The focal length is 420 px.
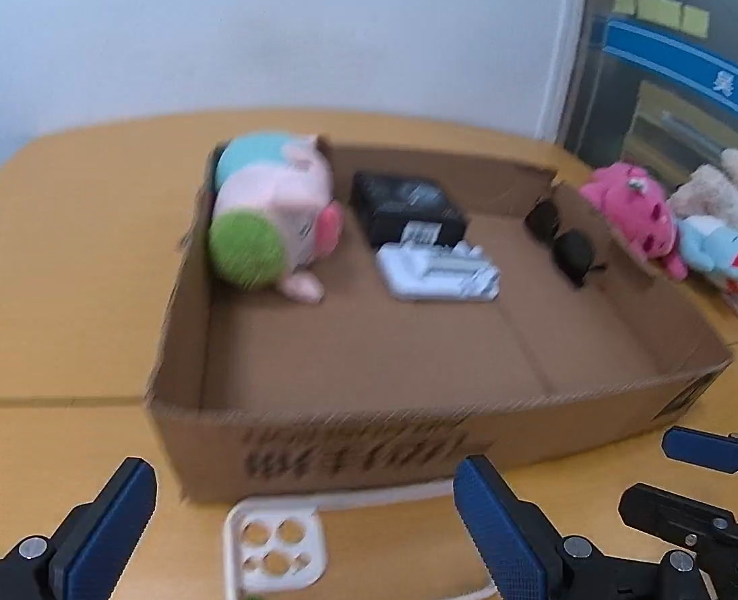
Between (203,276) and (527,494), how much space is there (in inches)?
10.49

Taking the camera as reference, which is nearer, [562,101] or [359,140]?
[359,140]

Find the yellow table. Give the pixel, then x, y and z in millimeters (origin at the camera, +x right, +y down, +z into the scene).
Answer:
[33, 295], at (-309, -13, 295)

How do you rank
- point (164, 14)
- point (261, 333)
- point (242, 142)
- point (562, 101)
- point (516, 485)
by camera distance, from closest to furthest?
1. point (516, 485)
2. point (261, 333)
3. point (242, 142)
4. point (164, 14)
5. point (562, 101)

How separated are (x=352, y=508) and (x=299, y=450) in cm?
7.2

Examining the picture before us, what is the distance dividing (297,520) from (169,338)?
0.119 meters

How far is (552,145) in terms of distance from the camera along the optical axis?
3.499 ft

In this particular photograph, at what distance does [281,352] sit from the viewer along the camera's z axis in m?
0.288

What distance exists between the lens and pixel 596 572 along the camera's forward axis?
6.0cm

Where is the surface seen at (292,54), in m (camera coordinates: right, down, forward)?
(-0.147, -0.552, 0.801)

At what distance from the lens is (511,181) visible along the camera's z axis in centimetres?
51.6

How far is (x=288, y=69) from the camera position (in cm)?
81.9

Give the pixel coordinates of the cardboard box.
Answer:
[370, 437]

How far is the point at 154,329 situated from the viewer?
0.289 metres

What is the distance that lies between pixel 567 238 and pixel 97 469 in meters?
0.497

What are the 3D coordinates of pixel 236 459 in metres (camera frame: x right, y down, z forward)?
(-0.056, 0.069, 0.163)

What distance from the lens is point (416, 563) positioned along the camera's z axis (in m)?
0.191

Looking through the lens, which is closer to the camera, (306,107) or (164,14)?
(164,14)

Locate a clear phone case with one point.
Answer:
[302,565]

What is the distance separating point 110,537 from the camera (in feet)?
0.213
